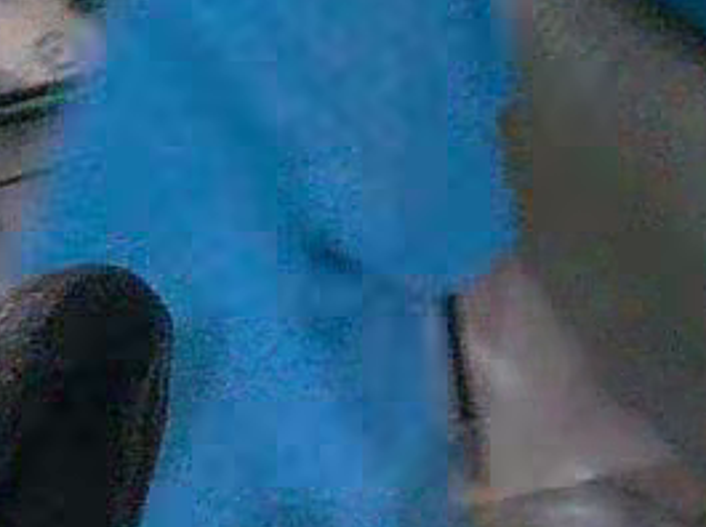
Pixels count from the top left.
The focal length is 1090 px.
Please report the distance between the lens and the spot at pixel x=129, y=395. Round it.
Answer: 9 centimetres
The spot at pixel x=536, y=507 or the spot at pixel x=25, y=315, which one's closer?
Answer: The spot at pixel x=25, y=315
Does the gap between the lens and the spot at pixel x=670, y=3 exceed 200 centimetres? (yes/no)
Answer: No
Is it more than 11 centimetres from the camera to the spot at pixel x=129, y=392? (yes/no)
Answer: No
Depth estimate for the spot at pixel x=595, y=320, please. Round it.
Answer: 95 centimetres
